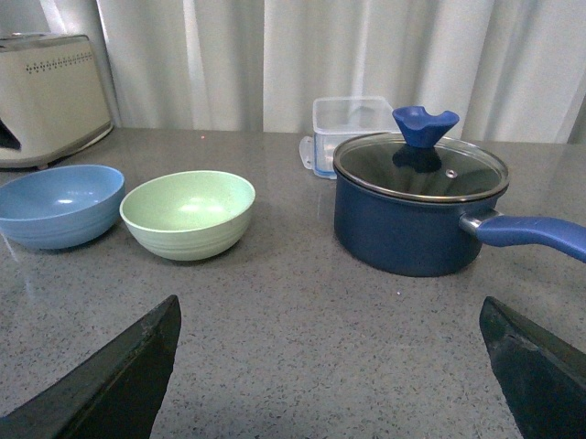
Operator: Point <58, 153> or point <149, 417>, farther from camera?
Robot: Point <58, 153>
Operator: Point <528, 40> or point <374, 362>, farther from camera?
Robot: Point <528, 40>
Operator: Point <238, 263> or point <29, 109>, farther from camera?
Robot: Point <29, 109>
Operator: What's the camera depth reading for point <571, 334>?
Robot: 28.0 cm
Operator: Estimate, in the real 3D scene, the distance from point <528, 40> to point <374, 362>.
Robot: 62.9 cm
